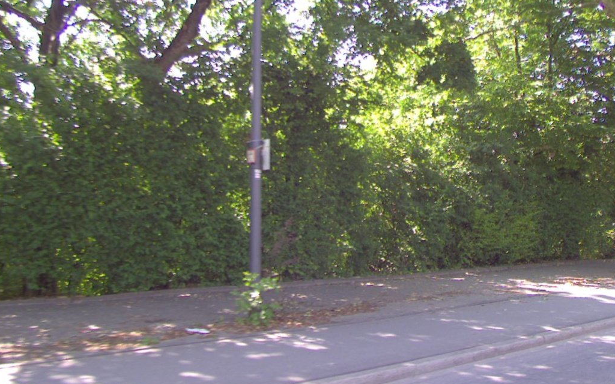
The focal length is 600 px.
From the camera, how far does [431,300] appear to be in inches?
413

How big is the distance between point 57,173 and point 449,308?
663 centimetres

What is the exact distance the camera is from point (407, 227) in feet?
51.4

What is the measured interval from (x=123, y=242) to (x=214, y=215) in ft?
6.06

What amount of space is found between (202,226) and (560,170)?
15452mm

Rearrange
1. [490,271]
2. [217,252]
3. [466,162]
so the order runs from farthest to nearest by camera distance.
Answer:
1. [466,162]
2. [490,271]
3. [217,252]

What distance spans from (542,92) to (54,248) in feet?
54.7

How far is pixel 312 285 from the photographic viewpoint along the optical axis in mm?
12566

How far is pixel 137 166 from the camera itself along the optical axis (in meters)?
10.1

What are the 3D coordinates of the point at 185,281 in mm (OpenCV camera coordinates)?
(-2437, 1725, 11817)

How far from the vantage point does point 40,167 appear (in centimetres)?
934

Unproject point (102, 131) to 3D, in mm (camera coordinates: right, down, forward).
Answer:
(-3406, -962, 9961)

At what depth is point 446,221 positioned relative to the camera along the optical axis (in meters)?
16.2

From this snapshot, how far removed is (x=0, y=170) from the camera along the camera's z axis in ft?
29.6

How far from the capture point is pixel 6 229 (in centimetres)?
889

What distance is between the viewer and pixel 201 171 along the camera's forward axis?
11.1m

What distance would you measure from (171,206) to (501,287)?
7.09 m

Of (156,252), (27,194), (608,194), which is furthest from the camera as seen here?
(608,194)

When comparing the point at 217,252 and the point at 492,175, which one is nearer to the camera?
the point at 217,252

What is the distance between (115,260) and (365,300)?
14.4 ft

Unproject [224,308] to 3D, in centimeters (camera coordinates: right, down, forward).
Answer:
(-130, 175, 926)

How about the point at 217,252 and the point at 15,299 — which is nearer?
the point at 15,299
